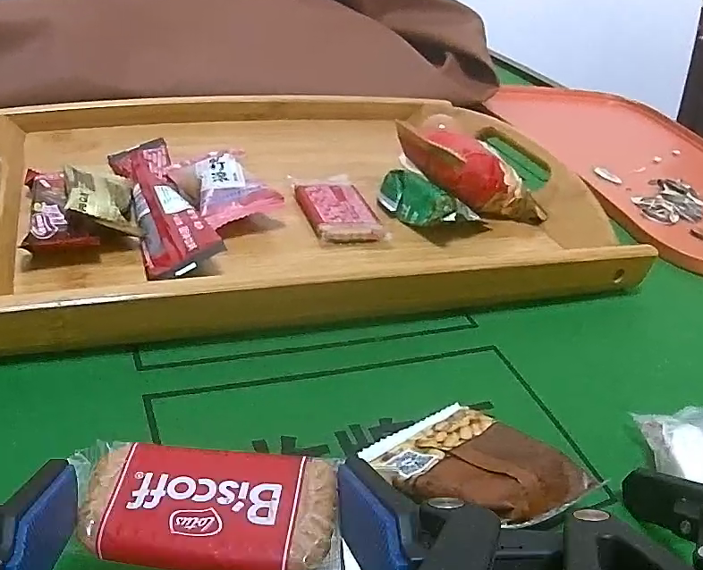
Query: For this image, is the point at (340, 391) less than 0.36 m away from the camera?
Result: yes
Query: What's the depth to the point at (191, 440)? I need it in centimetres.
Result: 22
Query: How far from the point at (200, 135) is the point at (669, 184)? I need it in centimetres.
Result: 37
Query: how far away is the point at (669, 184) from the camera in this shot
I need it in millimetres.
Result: 505
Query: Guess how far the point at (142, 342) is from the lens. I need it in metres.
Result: 0.26
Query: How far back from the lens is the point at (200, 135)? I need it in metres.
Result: 0.44
